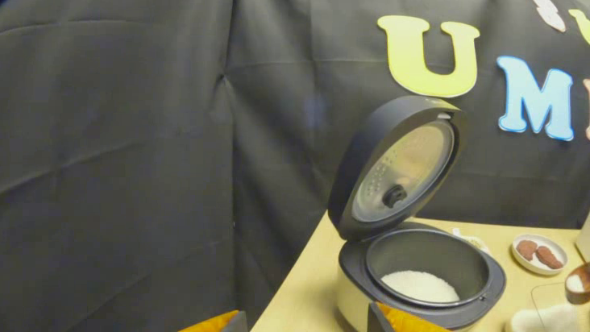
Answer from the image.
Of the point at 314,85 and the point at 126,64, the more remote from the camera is the point at 314,85.
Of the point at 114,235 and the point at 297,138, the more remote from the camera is the point at 297,138.
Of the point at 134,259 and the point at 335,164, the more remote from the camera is the point at 335,164.
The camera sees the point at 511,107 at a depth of 0.637 m.
